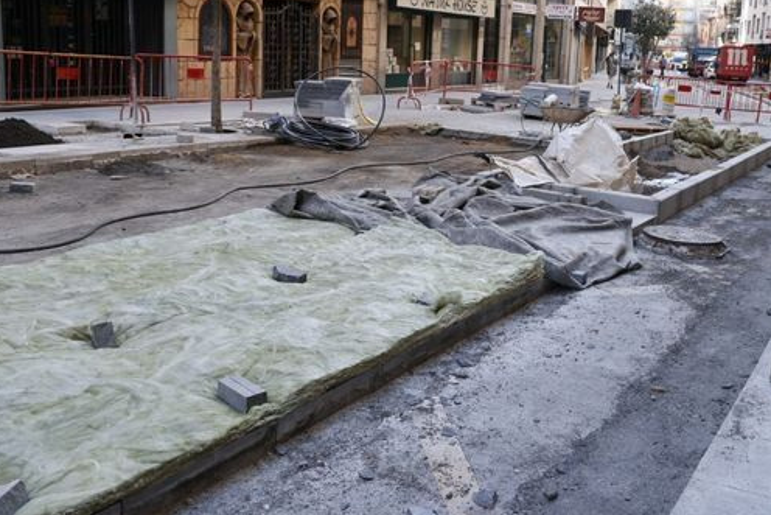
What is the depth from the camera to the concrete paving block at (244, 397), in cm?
359.4
